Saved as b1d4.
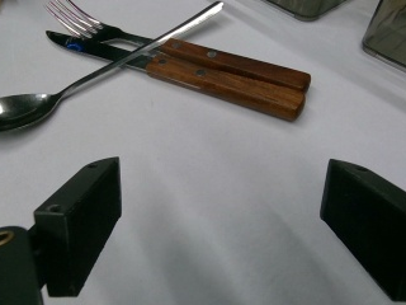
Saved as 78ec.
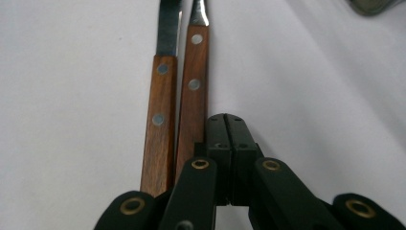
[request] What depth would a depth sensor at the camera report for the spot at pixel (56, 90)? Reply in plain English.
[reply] Approximately 4.8 inches.
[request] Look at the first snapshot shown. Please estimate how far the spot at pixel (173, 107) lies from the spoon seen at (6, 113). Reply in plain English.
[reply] They're about 3.8 inches apart.
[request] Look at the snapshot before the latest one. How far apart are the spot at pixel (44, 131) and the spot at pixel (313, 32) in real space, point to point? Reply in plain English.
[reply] They're about 7.4 inches apart.
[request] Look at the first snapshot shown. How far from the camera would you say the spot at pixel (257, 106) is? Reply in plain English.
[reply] Somewhere near 6.0 inches.
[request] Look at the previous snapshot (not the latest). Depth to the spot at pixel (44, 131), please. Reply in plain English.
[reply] It's 6.2 inches away.
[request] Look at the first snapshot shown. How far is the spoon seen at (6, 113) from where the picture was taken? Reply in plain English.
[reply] It's 6.1 inches away.
